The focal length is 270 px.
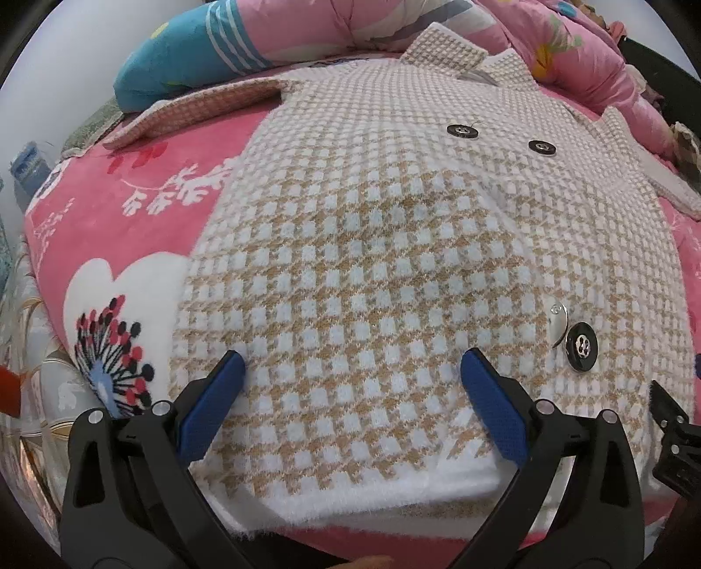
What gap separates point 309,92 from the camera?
242mm

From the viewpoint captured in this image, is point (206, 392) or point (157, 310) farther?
point (157, 310)

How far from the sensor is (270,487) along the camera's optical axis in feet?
0.273

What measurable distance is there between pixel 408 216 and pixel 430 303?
4.4 centimetres

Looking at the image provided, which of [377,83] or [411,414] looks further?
[377,83]

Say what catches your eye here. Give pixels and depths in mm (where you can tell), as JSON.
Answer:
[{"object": "tan-and-white houndstooth coat", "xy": [373, 263]}, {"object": "teal striped pillow", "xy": [189, 57]}, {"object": "pink floral blanket", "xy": [118, 219]}, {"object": "hem", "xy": [373, 495], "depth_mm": 82}]

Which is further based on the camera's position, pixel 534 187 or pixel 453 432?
pixel 534 187

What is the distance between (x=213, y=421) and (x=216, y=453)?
0.106 feet

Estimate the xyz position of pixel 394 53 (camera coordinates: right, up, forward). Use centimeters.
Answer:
(9.4, 50.2, 43.7)

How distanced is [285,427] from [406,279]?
0.083 m

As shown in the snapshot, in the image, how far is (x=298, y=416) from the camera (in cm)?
9.9

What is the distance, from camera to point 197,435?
2.49 inches

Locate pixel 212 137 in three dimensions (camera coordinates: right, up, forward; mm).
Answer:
(-165, 166, 253)

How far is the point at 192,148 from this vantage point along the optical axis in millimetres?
246

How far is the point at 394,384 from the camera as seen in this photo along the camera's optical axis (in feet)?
0.337

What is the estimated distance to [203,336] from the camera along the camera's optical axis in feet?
0.378

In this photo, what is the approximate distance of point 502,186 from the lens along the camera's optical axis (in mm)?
149

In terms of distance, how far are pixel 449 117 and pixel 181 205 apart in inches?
9.80
